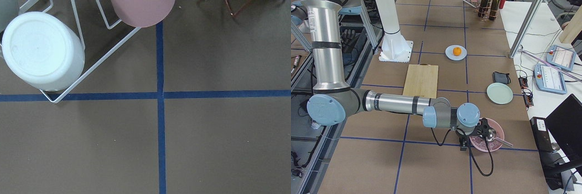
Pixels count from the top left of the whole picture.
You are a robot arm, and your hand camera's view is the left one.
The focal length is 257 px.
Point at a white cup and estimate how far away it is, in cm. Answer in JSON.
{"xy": [43, 51], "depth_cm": 20.8}
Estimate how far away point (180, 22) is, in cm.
36.7
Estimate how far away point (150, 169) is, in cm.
36.8
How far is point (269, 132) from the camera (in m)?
0.370
